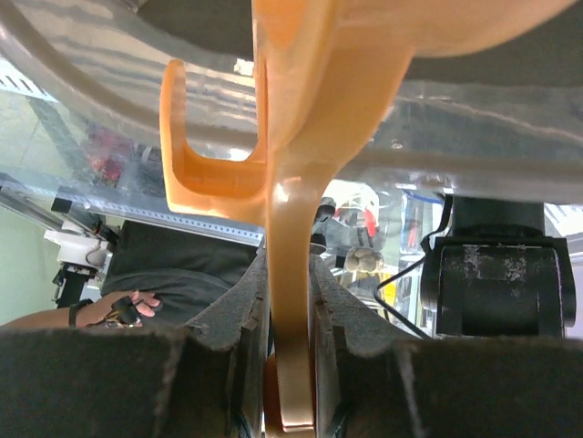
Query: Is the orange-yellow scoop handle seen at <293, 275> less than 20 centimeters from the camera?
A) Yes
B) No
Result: A
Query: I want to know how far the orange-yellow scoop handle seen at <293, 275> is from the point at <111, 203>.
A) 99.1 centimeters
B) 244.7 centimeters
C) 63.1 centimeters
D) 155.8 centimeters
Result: C
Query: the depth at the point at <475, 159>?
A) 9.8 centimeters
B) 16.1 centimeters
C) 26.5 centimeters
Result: C
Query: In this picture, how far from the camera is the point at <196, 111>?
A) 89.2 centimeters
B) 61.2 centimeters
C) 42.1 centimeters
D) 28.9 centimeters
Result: D
